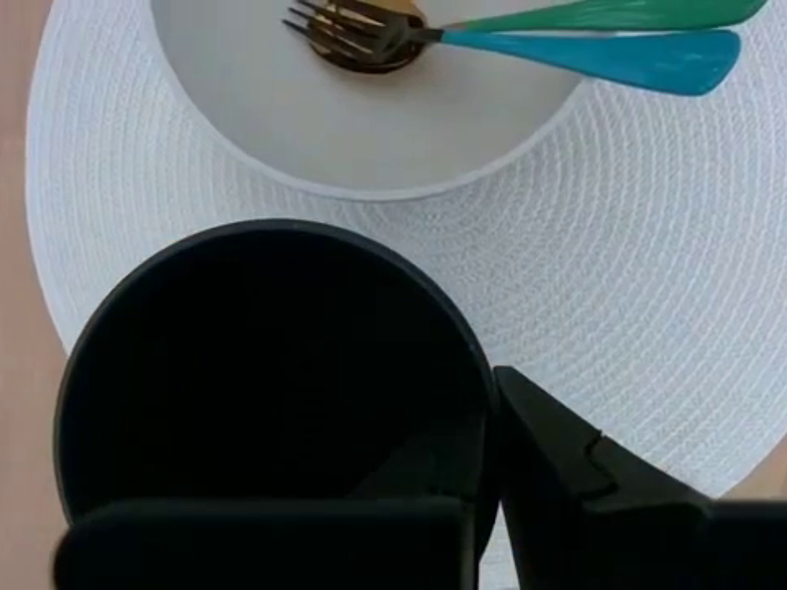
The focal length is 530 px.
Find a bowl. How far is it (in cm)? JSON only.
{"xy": [394, 136], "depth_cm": 20.4}
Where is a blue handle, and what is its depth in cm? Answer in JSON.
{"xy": [679, 63], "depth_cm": 12.7}
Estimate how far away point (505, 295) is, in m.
0.219
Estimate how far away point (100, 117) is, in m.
0.227
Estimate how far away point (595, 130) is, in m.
0.215
